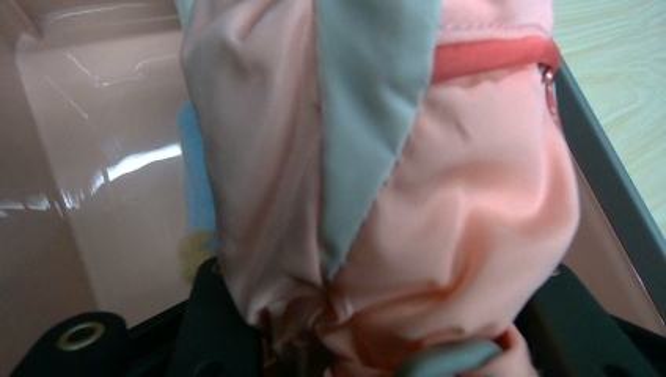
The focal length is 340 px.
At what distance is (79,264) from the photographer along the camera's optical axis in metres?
0.141

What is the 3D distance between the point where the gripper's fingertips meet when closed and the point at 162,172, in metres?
0.102

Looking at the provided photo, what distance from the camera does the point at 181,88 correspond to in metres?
0.172

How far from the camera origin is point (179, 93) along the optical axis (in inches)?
6.73

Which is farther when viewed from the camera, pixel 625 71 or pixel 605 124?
pixel 625 71

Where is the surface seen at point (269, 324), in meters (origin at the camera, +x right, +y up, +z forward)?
(-0.012, -0.026, 0.065)

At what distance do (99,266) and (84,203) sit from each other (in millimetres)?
28

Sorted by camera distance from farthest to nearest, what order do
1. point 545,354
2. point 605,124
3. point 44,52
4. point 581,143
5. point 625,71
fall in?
point 625,71
point 605,124
point 44,52
point 581,143
point 545,354

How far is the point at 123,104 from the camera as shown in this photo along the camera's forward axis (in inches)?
6.35

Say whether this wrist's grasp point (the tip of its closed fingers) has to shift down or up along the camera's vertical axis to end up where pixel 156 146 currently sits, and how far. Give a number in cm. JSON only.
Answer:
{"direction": "up", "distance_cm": 2.7}

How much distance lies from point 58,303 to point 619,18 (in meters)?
0.470

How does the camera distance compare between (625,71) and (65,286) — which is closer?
(65,286)

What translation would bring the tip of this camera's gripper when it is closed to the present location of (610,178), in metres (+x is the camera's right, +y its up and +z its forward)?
(0.094, 0.011, 0.013)

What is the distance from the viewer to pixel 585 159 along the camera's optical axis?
130mm

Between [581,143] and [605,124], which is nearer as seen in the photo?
[581,143]

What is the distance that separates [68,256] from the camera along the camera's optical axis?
14.0cm

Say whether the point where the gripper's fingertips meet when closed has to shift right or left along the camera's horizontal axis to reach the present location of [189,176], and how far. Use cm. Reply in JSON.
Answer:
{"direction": "left", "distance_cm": 7.8}

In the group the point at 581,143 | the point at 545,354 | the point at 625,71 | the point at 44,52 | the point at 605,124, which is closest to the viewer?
the point at 545,354

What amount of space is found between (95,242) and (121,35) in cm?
10.2

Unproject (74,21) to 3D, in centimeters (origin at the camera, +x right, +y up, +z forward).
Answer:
(-12.2, 7.9, 16.0)

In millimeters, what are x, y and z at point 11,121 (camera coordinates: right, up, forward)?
(-131, 27, 138)

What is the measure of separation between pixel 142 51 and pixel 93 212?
83mm

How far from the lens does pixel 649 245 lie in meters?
0.121

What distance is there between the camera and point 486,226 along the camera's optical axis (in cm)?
5.9

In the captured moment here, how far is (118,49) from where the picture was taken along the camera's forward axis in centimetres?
16.6

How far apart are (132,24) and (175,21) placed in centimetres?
2.0
